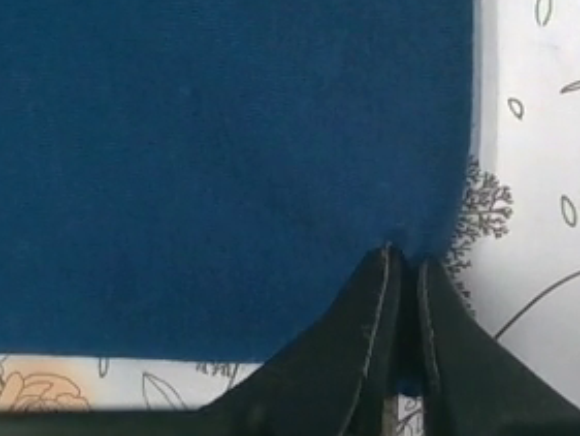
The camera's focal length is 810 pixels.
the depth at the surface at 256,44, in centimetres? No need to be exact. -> 15 cm.
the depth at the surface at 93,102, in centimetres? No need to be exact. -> 16 cm.
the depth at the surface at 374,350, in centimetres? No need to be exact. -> 10 cm.
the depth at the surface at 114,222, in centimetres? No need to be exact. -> 17 cm.
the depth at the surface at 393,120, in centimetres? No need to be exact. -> 15 cm.
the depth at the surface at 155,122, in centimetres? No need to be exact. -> 16 cm.
